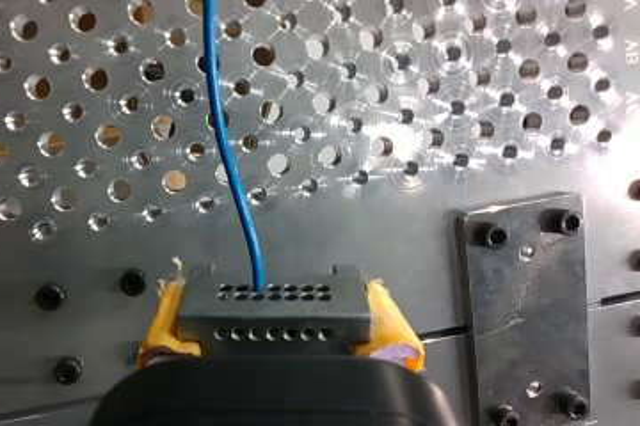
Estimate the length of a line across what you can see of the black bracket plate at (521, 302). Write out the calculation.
Real size: about 5.1 cm
Edge pixels: (463, 312), (586, 308)
Size in the image = sqrt((586 - 463)^2 + (312 - 308)^2) = 123 px
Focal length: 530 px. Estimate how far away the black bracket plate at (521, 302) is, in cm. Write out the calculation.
Distance = focal length * real size / size in the image = 530 * 5.1 / 123 = 22.0 cm
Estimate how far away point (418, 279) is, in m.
0.217
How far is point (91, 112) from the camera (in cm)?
19.1
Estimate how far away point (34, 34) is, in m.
0.185
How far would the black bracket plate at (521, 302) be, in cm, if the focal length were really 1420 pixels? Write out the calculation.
Distance = focal length * real size / size in the image = 1420 * 5.1 / 123 = 58.9 cm
